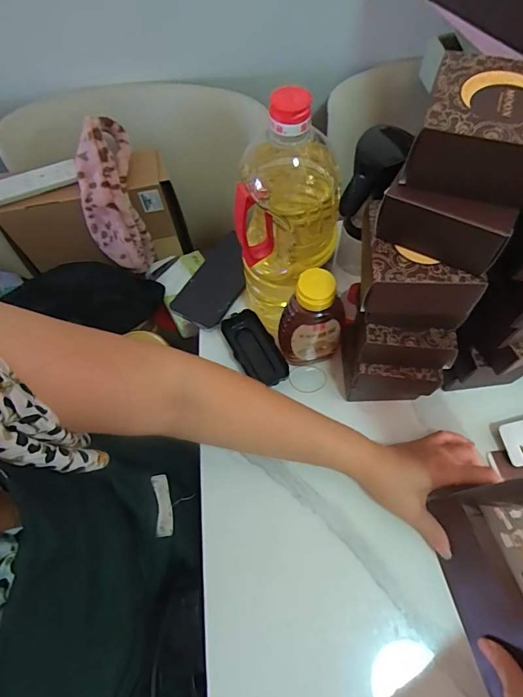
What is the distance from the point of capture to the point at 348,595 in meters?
0.426

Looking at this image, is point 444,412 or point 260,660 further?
point 444,412

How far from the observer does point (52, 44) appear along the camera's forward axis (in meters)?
0.595

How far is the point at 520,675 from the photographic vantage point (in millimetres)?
347

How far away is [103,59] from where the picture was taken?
0.596 metres

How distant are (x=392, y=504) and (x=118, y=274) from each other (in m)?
0.522

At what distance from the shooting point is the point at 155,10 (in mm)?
460

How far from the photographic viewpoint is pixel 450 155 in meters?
0.268

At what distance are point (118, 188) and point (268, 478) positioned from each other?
1.479ft

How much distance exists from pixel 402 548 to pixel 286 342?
252 millimetres

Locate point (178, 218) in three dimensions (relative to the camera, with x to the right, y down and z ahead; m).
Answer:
(-0.138, -0.216, 0.690)

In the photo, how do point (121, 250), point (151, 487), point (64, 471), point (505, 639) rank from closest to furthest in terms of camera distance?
point (64, 471)
point (505, 639)
point (151, 487)
point (121, 250)

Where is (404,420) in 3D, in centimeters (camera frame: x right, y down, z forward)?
(17.4, 8.8, 50.6)

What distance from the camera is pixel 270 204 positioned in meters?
0.386

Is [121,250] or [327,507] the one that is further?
[121,250]

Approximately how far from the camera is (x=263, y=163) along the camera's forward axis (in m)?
0.413

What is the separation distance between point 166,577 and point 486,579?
1.072ft

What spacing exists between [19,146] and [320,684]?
2.949ft

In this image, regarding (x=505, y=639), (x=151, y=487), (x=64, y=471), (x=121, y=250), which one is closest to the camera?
(x=64, y=471)

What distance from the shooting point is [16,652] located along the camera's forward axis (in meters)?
0.245

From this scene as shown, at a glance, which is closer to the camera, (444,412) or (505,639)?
(505,639)

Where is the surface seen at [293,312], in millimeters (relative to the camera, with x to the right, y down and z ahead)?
(34, -39, 449)

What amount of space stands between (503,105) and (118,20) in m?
0.458
